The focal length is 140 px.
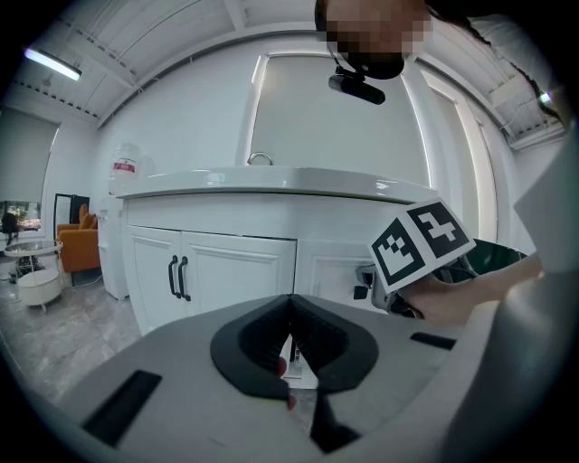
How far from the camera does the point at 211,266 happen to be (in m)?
0.284

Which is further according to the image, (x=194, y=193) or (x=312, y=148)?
(x=312, y=148)

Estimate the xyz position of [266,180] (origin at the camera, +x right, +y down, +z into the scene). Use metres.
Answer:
(-0.041, -0.093, 0.248)

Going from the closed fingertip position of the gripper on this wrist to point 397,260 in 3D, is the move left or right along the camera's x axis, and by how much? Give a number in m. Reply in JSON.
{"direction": "right", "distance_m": 0.095}

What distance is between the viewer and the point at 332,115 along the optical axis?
2.801 ft

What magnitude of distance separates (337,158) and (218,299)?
102.4cm

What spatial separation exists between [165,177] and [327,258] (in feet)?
1.384

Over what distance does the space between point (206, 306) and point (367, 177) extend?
1.562 ft

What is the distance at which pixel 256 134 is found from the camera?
903mm

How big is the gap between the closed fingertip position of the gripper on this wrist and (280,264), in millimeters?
165

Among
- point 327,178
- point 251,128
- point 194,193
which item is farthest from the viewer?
point 251,128

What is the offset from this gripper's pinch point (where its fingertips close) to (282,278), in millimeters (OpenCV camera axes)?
(-19, 50, 163)

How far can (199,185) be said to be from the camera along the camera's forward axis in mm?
253

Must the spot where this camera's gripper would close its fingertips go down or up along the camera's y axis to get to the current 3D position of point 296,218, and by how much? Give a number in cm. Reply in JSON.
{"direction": "up", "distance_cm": 7.4}

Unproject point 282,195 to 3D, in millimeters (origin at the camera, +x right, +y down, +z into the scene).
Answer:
(-11, -66, 266)

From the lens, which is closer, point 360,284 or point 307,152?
point 360,284

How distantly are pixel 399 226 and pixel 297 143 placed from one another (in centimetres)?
99.2

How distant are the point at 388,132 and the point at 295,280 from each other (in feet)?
4.351

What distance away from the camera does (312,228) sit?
265 mm

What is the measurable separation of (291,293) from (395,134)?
1.394 meters

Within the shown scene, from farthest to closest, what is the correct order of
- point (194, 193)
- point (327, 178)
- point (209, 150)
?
1. point (209, 150)
2. point (194, 193)
3. point (327, 178)

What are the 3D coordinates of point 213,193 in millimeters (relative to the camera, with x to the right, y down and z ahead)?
(-164, -78, 276)

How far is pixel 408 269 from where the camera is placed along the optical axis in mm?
93

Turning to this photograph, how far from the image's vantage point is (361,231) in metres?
0.258

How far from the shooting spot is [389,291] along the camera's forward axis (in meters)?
0.111

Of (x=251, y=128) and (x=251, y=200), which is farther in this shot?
(x=251, y=128)

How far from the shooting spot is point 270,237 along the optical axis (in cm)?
27.4
